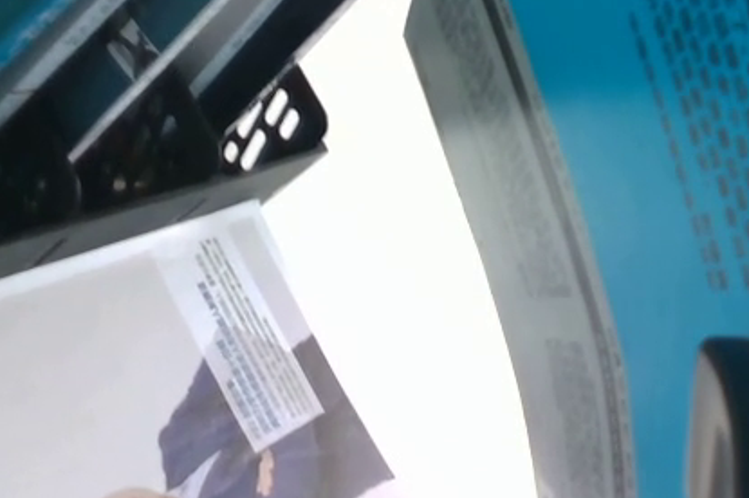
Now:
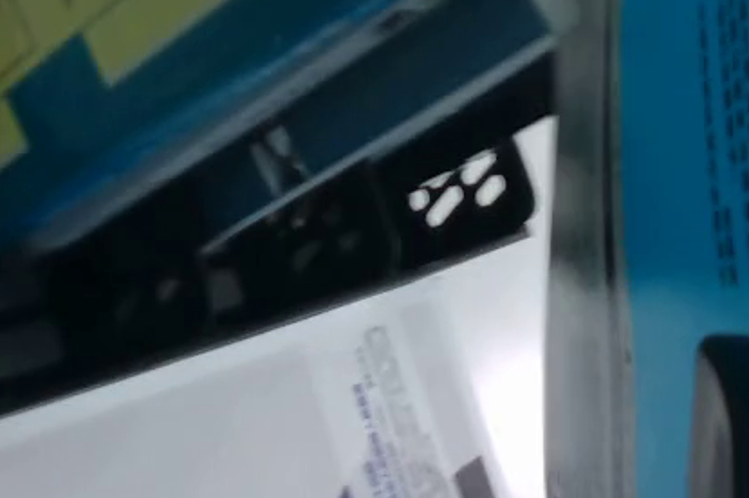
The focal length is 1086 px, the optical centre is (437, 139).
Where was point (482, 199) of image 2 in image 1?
[284, 133]
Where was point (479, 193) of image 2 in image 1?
[281, 129]
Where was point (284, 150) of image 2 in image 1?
[135, 39]
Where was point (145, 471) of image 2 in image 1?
[38, 346]
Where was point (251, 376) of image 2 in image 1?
[113, 276]
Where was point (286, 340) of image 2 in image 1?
[137, 249]
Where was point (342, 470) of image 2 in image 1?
[198, 346]
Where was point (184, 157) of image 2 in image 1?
[55, 47]
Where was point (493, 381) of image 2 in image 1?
[313, 302]
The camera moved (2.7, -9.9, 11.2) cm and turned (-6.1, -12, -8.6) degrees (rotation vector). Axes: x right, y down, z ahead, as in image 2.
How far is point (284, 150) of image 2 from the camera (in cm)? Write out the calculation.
In image 1: (135, 39)
Lens distortion: small
Without the rotation = (135, 39) rotated by (6.1, 12, 8.6) degrees = (393, -101)
Parallax in y = -101 - 150 = -251 px
Pixels from centre = -101 - 139 = -240 px
Depth = (focal length * move down - pixels from centre * move ahead) / parallax = (1086 * (-9.9) - (-240) * 11.2) / (-251) = (-10751.4 - (-2688)) / (-251) = -8063.4 / (-251) = 32.1 cm
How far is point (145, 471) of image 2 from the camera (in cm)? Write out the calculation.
In image 1: (38, 346)
Lens distortion: small
Without the rotation = (38, 346) rotated by (6.1, 12, 8.6) degrees = (268, 179)
Parallax in y = 179 - 471 = -292 px
Pixels from centre = 179 - 139 = 40 px
Depth = (focal length * move down - pixels from centre * move ahead) / parallax = (1086 * (-9.9) - 40 * 11.2) / (-292) = (-10751.4 - 448) / (-292) = -11199.4 / (-292) = 38.4 cm
